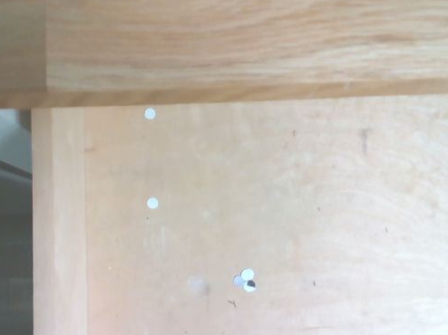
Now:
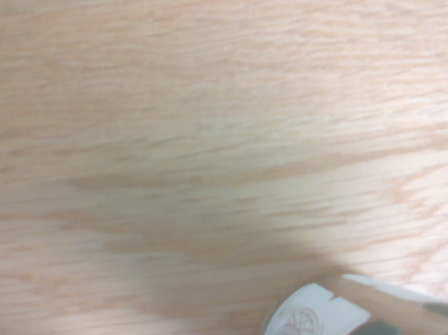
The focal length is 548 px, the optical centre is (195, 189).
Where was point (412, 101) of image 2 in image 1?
out of view
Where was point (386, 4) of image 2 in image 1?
out of view
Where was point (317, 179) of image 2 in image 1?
out of view
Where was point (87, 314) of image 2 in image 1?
out of view
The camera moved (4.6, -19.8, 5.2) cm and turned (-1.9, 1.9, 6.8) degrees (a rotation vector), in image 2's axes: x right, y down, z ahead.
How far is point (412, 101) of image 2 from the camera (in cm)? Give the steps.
Same point in image 1: out of view, so can't triangulate
Depth by eye ≈ 16.2 cm
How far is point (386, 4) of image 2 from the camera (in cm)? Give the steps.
Same point in image 1: out of view, so can't triangulate
Depth by eye ≈ 16.1 cm
